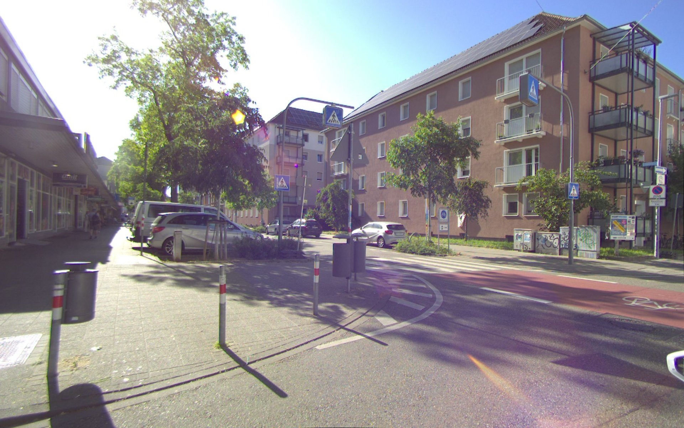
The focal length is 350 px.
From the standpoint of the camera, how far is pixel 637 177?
19.8 metres

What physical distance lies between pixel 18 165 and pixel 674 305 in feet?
68.4

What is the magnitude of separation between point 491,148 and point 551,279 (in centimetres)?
1682

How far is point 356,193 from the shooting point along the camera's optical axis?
1483 inches

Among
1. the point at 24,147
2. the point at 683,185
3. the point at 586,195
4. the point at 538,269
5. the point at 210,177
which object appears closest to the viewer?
the point at 210,177

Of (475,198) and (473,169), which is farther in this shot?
(473,169)

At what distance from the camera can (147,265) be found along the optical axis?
29.5 feet

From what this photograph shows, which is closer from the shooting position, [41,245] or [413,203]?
[41,245]

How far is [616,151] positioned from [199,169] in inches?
1007

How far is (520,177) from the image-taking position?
18412 mm

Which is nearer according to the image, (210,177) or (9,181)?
(210,177)

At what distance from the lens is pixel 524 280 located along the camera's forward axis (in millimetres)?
8485

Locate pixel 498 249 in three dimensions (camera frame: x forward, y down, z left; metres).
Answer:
(17.51, 1.57, -7.66)

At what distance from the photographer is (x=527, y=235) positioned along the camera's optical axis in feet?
57.9

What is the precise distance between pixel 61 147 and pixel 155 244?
474 centimetres

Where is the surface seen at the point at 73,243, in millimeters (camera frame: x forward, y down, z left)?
(14005, 1037, 10834)

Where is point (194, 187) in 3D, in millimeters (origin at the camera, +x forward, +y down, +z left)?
(11021, -888, 4727)

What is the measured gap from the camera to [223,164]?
10.4 meters

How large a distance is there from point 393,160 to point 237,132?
8950mm

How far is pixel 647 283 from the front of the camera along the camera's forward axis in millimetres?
8546

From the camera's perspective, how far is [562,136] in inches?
787

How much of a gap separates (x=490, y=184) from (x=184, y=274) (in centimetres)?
2122

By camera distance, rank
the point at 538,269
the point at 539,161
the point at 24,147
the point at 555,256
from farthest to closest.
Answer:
the point at 539,161 → the point at 555,256 → the point at 24,147 → the point at 538,269
